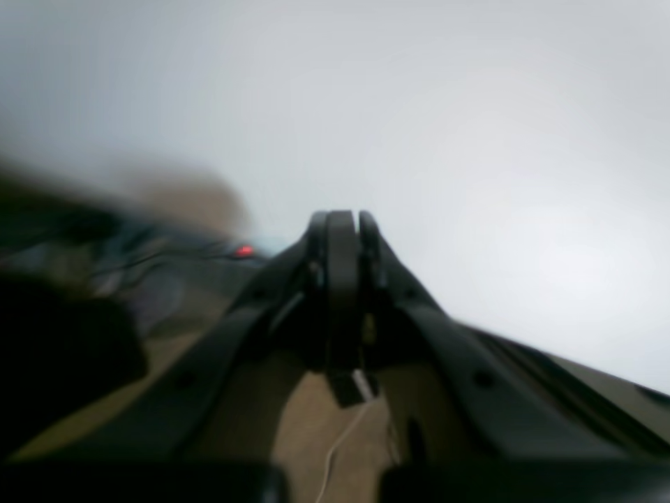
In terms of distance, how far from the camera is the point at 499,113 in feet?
0.554

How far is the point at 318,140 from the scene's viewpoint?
0.173m

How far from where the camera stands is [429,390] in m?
0.069

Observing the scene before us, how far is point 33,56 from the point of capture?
17.2cm

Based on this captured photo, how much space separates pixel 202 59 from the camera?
6.71 inches

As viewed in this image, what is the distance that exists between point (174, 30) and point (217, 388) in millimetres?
170

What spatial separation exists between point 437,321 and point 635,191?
6.17 inches

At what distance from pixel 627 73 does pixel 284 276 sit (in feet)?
0.597

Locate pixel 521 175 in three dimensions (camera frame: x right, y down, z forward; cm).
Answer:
(8.5, -3.4, 17.2)

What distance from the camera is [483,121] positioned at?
170 mm

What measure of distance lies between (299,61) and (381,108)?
0.042 metres

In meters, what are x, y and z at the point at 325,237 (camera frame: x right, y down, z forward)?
(-0.003, -0.004, 0.104)

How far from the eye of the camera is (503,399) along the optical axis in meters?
0.059

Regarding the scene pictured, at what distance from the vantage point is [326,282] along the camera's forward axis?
95 mm

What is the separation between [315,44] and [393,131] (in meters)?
0.052

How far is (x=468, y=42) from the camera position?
16.6 cm

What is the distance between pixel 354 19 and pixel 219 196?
99 millimetres

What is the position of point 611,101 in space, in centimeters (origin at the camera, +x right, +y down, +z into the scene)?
(12.4, -6.7, 16.8)
